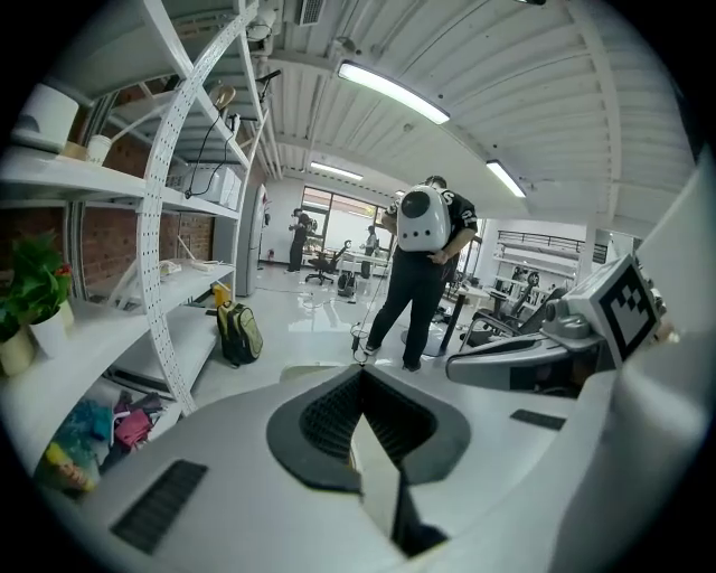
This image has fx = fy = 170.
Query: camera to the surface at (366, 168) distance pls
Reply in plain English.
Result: 3.42 m, roughly.
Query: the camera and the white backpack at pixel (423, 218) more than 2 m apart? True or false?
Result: false
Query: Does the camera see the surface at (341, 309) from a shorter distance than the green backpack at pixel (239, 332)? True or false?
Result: false
